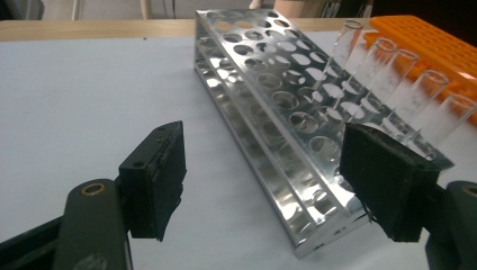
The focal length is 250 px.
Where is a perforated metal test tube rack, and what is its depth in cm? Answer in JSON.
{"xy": [259, 61], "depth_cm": 20.9}
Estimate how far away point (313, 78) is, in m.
0.20
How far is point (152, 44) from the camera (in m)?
0.34
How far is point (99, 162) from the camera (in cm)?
20.1
